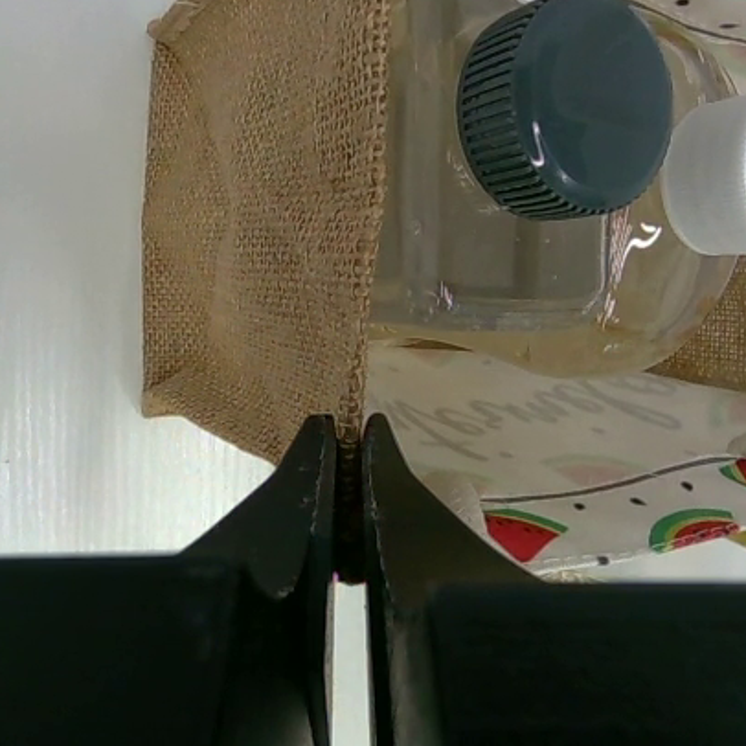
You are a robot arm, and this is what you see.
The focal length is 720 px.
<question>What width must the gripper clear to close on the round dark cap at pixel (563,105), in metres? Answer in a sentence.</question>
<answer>The span of the round dark cap at pixel (563,105) from edge to edge is 0.036 metres.</answer>
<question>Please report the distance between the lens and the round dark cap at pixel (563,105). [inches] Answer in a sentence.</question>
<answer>The round dark cap at pixel (563,105) lies at roughly 4.3 inches from the camera.</answer>
